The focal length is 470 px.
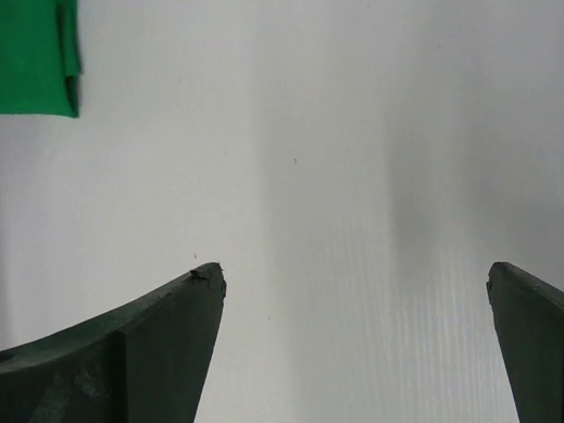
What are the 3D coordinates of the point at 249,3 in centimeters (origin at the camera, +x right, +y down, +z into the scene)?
(-2.2, -14.8, 34.0)

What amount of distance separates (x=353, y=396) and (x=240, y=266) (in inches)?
4.82

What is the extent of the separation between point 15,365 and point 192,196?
305 mm

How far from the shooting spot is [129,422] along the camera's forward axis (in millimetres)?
94

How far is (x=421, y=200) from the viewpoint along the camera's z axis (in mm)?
264

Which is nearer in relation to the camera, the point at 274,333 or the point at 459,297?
the point at 459,297

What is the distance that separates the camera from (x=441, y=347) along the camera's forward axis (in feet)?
0.847

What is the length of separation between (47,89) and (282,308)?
12.53 inches

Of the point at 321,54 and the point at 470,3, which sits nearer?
the point at 470,3

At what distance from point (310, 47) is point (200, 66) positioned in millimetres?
100

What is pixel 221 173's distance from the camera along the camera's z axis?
14.14 inches

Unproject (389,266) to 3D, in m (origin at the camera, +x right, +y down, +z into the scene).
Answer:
(0.066, 0.034, 0.277)

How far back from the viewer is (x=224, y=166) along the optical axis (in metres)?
0.357

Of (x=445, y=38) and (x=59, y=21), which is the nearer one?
(x=445, y=38)

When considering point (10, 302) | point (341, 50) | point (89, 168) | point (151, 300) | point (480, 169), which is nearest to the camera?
point (151, 300)

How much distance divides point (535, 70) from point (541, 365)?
7.14 inches

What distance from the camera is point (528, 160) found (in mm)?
227

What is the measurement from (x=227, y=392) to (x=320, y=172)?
186 mm

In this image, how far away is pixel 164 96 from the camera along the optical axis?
1.297 feet

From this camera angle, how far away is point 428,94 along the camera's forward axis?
0.852 feet

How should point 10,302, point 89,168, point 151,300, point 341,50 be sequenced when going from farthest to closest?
point 10,302 → point 89,168 → point 341,50 → point 151,300

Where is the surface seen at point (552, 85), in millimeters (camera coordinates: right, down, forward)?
(138, -65, 219)

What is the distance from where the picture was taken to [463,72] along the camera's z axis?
0.247m
